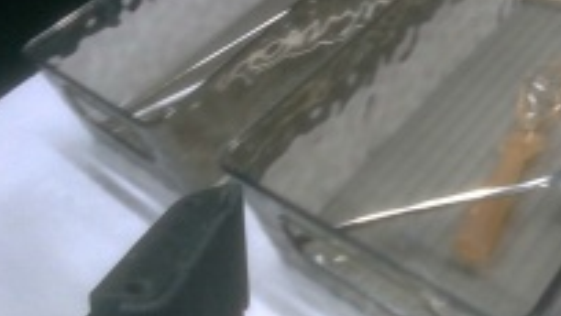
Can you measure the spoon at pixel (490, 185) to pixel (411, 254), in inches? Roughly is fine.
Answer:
2 inches
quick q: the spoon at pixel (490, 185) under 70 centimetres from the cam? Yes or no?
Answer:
Yes
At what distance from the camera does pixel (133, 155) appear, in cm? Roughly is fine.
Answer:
38 centimetres
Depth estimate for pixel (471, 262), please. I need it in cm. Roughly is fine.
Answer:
27 centimetres
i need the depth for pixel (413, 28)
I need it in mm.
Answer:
330 millimetres
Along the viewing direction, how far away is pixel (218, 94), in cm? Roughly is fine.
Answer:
32 centimetres
